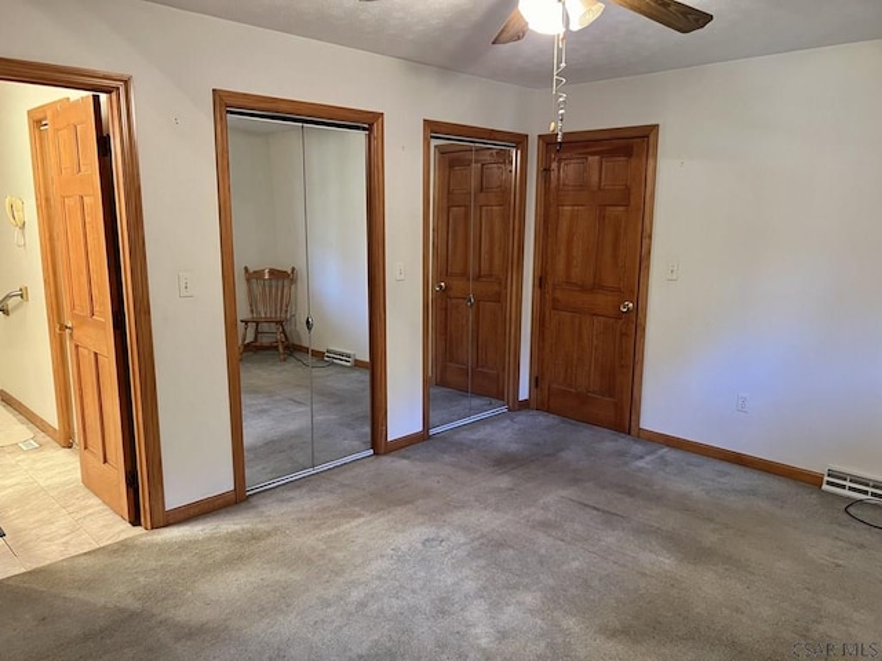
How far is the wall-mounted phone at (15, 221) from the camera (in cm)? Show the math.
Edges: (13, 196), (18, 246)
True size across the line of sight ≈ 34.6 cm
Apparent size = √((18 − 13)² + (246 − 196)²) = 50 px
Focal length ≈ 600 px
Distance = focal length × true size / apparent size = 600 × 34.6 / 50 = 415.2 cm
